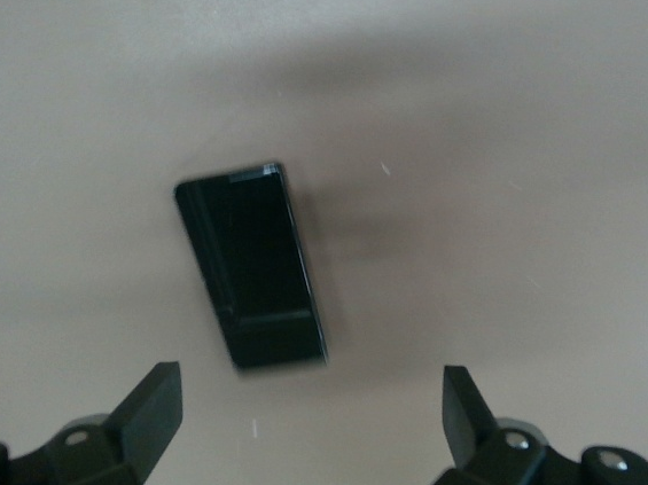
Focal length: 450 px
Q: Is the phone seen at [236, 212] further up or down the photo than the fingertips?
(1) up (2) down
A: 1
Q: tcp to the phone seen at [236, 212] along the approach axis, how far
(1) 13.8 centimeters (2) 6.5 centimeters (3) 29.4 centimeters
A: 1
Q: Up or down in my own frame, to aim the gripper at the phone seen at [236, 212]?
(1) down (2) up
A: 2
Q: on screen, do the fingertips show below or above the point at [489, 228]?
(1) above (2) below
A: 2
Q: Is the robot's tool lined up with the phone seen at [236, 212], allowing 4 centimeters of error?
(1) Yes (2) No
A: 2
